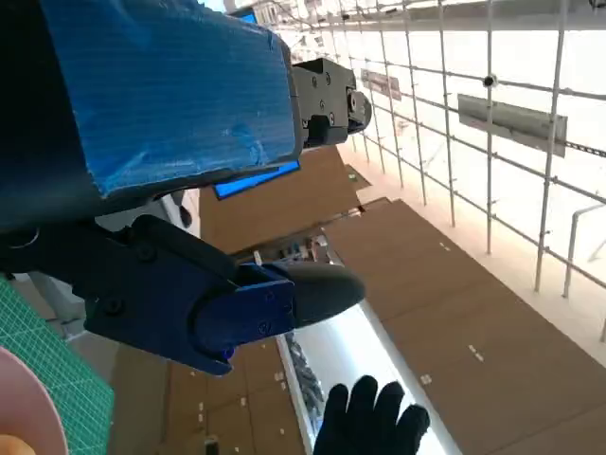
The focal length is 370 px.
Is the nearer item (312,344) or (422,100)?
(312,344)

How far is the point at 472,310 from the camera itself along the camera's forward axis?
238.0 centimetres

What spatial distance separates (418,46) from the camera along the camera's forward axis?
3703 mm

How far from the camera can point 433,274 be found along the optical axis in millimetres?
2759

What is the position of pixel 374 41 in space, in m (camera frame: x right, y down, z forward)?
(0.865, -2.241, 4.391)

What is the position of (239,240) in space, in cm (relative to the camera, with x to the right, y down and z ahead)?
(-69.7, 11.7, 413.8)

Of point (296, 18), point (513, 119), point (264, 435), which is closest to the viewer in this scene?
point (264, 435)

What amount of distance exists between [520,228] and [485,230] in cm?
37.3

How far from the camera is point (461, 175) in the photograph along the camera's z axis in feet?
12.184

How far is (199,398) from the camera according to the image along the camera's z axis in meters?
2.329

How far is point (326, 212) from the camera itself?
4.134 metres

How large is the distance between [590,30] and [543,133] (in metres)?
0.687

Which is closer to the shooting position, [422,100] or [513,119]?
[513,119]

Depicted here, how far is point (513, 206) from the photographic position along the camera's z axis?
3.183 m

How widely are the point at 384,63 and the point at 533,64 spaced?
6.380ft

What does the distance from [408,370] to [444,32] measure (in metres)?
2.866

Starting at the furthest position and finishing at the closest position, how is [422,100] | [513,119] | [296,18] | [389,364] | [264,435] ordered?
[296,18], [422,100], [513,119], [389,364], [264,435]

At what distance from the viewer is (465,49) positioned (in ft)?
10.157

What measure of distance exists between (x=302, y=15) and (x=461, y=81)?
8.208 ft

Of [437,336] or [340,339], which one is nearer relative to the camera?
[437,336]

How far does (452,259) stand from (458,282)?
27.4 cm

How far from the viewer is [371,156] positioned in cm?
530.1

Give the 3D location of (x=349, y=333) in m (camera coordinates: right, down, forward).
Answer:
(0.353, 0.758, 2.725)
